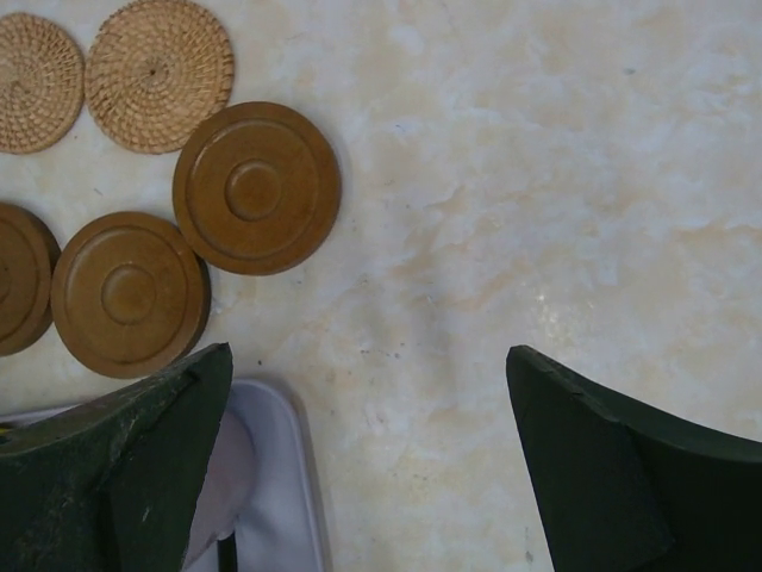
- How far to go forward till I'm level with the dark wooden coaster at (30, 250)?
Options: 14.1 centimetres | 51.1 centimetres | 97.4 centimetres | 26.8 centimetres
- 14.1 centimetres
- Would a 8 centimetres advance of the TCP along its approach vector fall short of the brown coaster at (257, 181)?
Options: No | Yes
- Yes
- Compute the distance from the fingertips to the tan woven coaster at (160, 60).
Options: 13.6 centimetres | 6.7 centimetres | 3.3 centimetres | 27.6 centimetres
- 27.6 centimetres
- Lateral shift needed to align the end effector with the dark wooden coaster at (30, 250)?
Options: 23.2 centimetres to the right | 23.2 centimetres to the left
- 23.2 centimetres to the left
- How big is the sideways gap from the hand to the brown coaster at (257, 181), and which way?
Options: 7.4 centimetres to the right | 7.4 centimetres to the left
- 7.4 centimetres to the left
